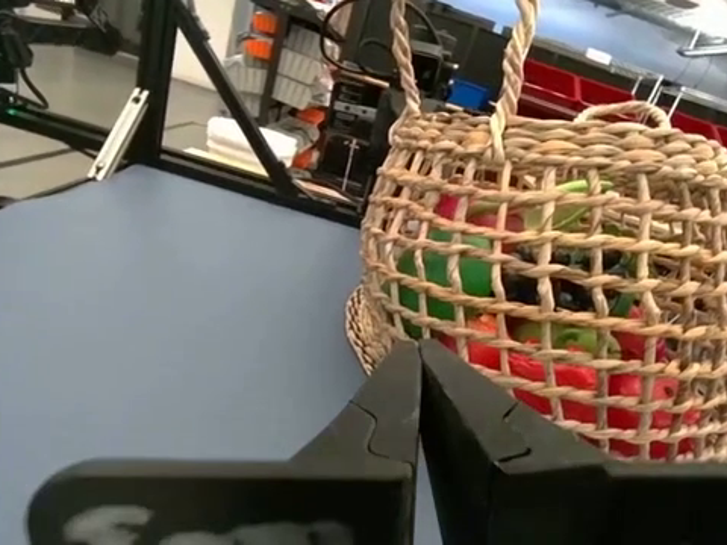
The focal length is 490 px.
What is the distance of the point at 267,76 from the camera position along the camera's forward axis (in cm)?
247.8

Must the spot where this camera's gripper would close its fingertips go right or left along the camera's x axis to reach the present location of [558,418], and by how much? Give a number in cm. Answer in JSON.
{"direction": "right", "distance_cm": 9.9}

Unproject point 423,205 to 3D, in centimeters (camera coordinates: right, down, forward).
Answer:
(3.8, -4.3, 31.6)

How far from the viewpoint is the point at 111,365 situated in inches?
12.76

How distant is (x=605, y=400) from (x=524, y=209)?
0.11 metres

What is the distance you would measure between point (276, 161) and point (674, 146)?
0.55 metres

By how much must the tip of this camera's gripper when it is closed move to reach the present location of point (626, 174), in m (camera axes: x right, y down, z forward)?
(0.133, -0.073, 0.158)

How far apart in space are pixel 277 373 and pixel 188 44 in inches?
20.12

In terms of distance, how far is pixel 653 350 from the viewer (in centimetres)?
25.8

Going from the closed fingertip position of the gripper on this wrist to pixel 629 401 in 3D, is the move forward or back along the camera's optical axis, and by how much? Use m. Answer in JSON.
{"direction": "forward", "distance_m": 0.158}

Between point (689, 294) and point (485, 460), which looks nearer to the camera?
point (485, 460)

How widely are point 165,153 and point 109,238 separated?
0.30m

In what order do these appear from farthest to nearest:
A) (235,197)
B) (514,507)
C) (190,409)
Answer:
(235,197) > (190,409) > (514,507)

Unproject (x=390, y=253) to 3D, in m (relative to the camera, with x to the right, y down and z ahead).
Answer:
(0.018, -0.013, 0.331)

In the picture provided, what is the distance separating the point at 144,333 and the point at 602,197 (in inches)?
12.63

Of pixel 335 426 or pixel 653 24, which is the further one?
pixel 653 24

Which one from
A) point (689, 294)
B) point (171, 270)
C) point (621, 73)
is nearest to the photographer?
point (689, 294)

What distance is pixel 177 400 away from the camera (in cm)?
31.4

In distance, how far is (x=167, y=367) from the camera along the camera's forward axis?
0.34m

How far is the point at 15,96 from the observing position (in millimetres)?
716

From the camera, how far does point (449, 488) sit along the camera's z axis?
7.8 centimetres

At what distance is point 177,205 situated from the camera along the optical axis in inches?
24.25

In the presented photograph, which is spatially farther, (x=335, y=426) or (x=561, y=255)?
(x=561, y=255)

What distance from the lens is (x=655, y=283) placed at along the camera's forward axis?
0.847 feet

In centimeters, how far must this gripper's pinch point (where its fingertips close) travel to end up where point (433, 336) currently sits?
20.8

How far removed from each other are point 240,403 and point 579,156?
0.26 meters

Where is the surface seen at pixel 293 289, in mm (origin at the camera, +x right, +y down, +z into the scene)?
(-72, 18, 499)
